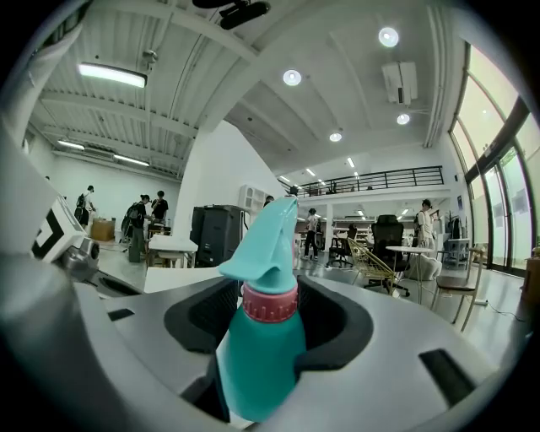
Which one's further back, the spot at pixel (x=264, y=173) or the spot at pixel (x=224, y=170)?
The spot at pixel (x=264, y=173) is the more distant one.
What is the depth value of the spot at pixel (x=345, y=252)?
About 2.73 meters from the camera.
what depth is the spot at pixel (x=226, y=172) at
Somewhere near 2.93 meters.
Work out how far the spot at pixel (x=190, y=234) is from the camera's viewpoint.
Around 1.72 meters.
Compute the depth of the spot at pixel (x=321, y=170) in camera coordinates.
Estimated at 5.89 meters.
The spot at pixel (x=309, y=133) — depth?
It's 5.05 meters away.
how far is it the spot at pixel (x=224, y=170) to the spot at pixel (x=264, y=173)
Roughly 1.37 meters.
